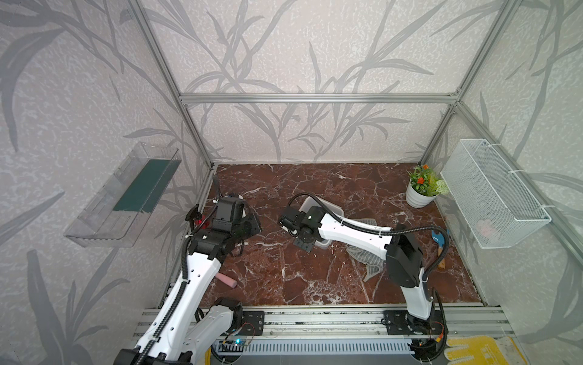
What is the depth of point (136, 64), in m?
0.749
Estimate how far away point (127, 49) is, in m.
0.712
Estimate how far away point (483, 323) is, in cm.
76.4
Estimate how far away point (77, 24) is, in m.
0.556
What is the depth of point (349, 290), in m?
0.820
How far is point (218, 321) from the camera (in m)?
0.582
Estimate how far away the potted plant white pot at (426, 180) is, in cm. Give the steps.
Actual size: about 15.6 cm
Edge pixels: (413, 167), (439, 194)
Apparent size = sqrt((439 - 413)^2 + (194 - 167)^2) = 37 px
Focal length: about 220 px
Depth = focal length * actual size / apparent size = 220 * 15.6 / 37 = 92.8 cm
